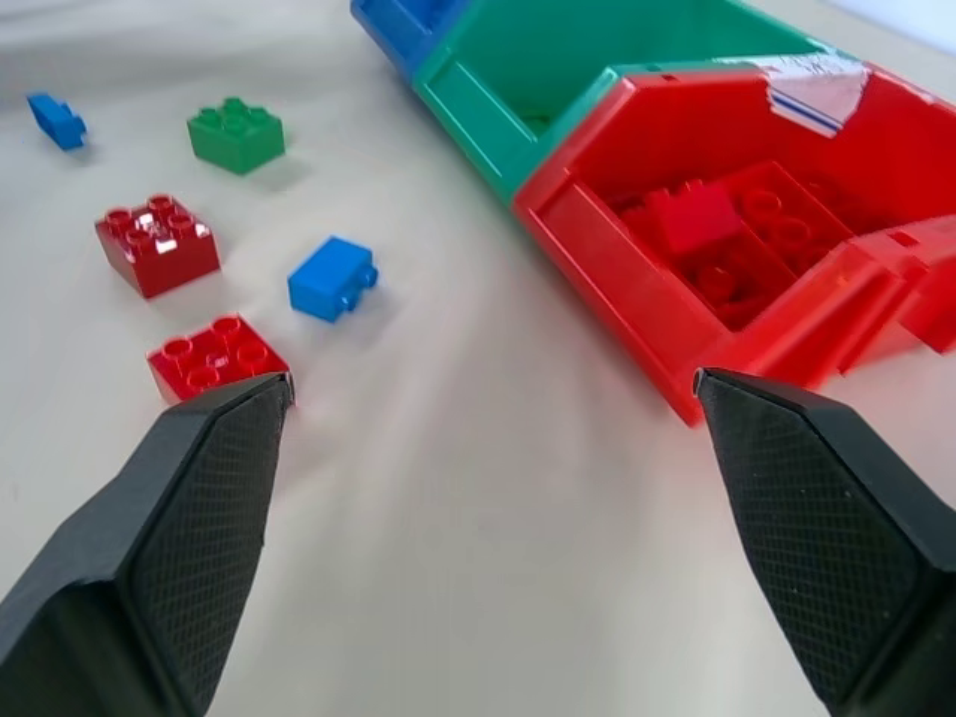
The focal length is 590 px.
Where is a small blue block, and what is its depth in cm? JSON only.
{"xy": [326, 287], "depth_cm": 22.2}
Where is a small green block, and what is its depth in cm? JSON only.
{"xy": [236, 135], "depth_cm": 28.5}
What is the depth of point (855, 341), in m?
0.17
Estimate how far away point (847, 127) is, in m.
0.27
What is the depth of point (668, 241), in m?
0.21
